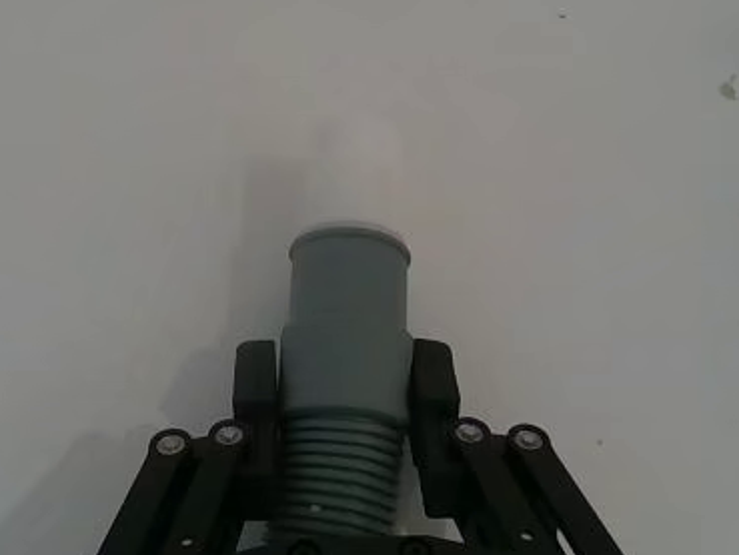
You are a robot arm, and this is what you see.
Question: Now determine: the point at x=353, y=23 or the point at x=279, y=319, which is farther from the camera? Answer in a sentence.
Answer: Out of the point at x=353, y=23 and the point at x=279, y=319, the one further from the camera is the point at x=353, y=23.

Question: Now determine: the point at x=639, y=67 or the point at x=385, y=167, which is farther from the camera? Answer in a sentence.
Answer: Out of the point at x=639, y=67 and the point at x=385, y=167, the one further from the camera is the point at x=639, y=67.

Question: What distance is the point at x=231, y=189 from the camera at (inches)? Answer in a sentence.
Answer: The distance from the camera to the point at x=231, y=189 comes out to 7.9 inches.

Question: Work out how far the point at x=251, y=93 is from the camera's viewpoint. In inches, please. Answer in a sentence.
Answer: Relative to the camera, the point at x=251, y=93 sits at a depth of 8.5 inches.

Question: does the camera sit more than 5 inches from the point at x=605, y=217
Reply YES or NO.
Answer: YES

